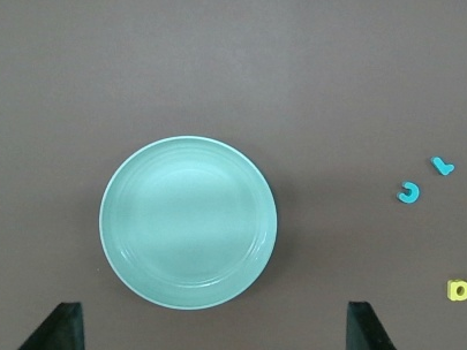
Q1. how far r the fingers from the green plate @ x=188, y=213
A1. 36.1 cm

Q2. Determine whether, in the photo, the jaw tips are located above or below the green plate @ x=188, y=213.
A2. below

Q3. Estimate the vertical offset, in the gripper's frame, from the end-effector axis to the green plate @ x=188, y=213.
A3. 5.1 cm down

